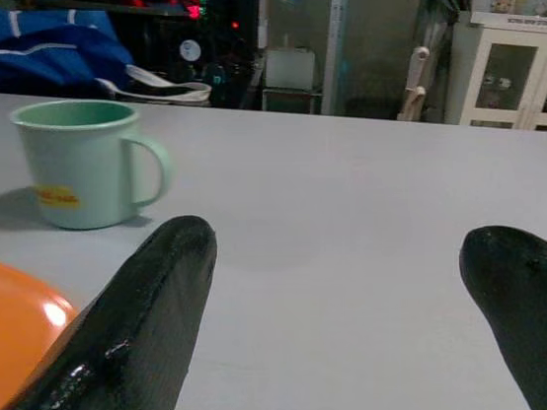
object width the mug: 8.5 centimeters
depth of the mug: 25.4 centimeters
